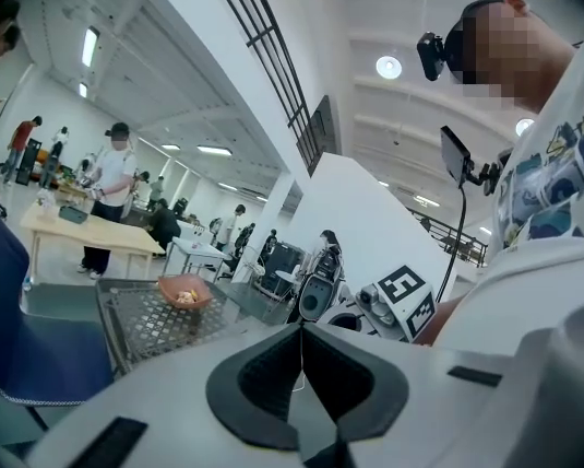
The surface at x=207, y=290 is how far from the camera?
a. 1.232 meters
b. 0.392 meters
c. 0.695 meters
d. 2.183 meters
c. 0.695 meters
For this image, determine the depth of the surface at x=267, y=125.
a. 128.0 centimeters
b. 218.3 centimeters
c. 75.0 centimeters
b. 218.3 centimeters
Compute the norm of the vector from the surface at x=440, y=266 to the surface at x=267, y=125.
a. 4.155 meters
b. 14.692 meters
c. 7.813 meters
a. 4.155 meters
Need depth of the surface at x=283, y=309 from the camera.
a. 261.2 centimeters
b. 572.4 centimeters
a. 261.2 centimeters
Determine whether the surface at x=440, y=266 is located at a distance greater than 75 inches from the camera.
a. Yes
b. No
a. Yes
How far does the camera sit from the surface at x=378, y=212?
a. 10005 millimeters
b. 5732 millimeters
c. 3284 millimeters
c. 3284 millimeters
